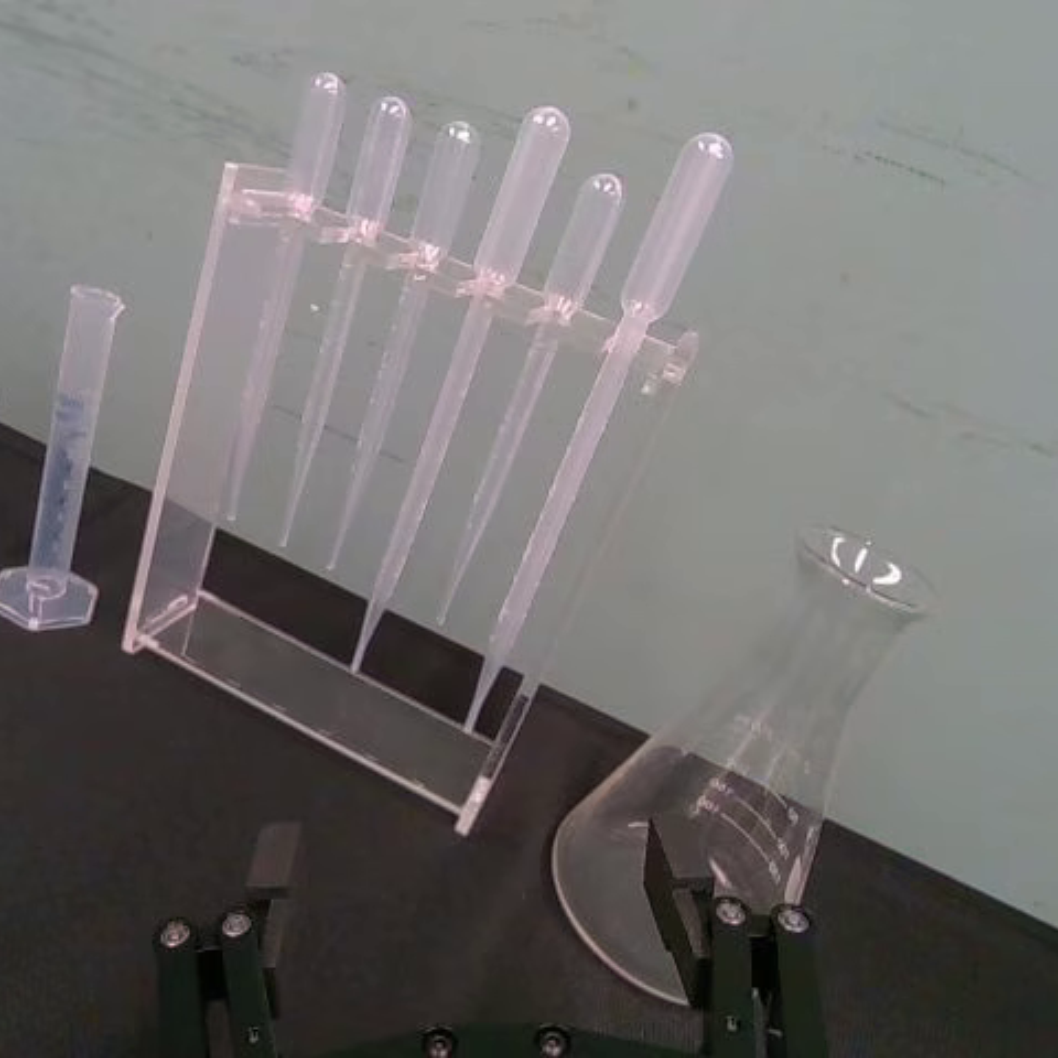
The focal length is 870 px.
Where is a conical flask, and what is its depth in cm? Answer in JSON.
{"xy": [741, 770], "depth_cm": 26.7}
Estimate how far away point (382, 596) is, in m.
0.334
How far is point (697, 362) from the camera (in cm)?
59.4
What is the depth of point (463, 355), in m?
0.282
